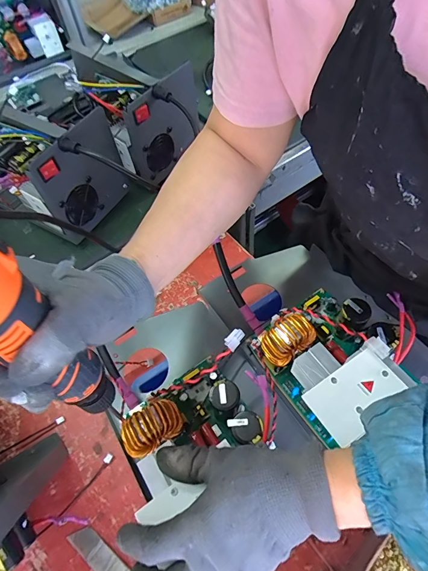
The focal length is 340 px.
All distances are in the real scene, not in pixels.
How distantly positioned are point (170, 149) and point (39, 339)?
540 millimetres

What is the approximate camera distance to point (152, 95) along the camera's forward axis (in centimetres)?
53.1

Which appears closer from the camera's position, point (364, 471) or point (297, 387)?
point (364, 471)

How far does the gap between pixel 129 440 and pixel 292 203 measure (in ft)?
2.235

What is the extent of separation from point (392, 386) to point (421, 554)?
0.131 m

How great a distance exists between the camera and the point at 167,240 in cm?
27.8

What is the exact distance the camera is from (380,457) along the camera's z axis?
0.200m

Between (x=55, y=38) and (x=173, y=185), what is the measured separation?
2.729ft

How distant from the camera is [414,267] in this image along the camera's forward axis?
298 millimetres

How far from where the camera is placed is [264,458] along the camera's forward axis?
24.8 cm

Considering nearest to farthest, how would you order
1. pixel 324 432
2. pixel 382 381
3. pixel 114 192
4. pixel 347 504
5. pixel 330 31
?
pixel 330 31 → pixel 347 504 → pixel 382 381 → pixel 324 432 → pixel 114 192

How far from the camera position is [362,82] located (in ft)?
0.632

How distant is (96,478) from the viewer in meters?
0.428

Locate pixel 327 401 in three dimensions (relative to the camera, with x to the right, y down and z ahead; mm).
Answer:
(98, 101, 298)

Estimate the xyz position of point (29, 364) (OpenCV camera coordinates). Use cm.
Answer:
(-9.1, 3.9, 16.9)

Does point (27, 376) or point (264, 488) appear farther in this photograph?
point (264, 488)

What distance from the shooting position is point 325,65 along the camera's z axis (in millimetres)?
206

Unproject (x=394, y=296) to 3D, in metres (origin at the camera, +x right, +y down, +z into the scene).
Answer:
(0.192, 0.012, 0.366)

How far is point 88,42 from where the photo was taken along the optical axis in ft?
2.850

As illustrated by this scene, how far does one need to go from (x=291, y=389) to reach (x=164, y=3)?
1128mm

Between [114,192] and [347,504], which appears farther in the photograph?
[114,192]

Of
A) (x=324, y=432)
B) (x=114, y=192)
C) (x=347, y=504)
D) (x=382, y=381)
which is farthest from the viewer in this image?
(x=114, y=192)

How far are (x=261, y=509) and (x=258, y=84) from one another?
301mm
